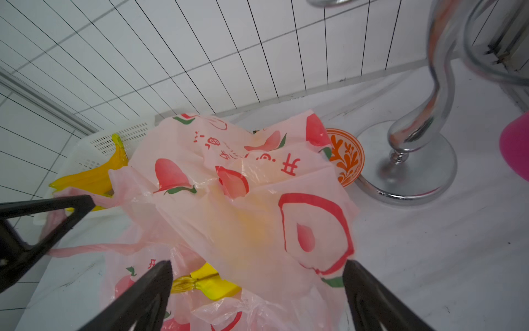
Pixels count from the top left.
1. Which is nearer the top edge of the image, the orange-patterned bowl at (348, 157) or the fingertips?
the orange-patterned bowl at (348, 157)
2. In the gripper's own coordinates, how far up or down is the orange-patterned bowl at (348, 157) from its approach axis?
down by 5.0 cm
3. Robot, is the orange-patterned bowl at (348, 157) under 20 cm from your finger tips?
no
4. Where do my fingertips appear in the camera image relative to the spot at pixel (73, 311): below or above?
above
